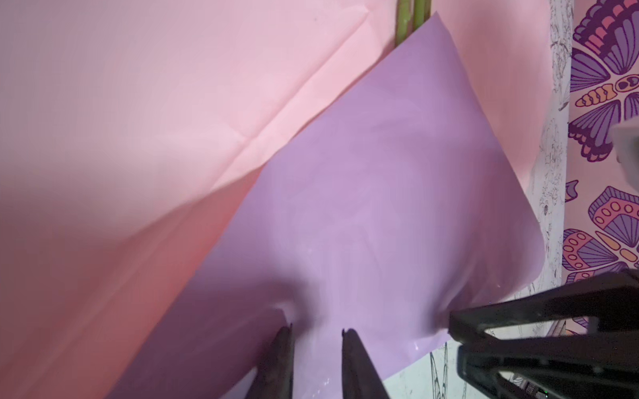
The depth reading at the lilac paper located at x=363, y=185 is 111 mm.
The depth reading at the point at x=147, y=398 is 71 mm.
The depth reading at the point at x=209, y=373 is 81 mm.
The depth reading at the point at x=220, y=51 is 72 mm.
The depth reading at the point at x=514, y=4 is 247 mm.
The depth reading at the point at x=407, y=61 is 124 mm.
